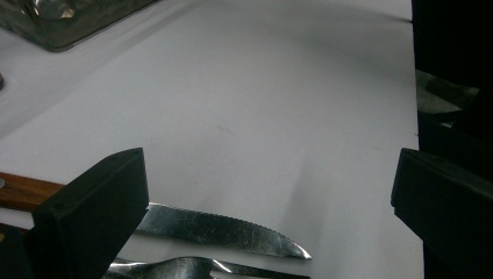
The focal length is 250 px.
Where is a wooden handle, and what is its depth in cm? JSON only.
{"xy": [22, 192], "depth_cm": 11.1}
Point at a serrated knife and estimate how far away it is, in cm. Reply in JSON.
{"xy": [221, 229], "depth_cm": 12.3}
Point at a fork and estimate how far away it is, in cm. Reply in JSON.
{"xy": [192, 267], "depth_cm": 11.1}
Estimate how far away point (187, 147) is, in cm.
15.1
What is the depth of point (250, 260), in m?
0.12
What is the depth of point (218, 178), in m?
0.14
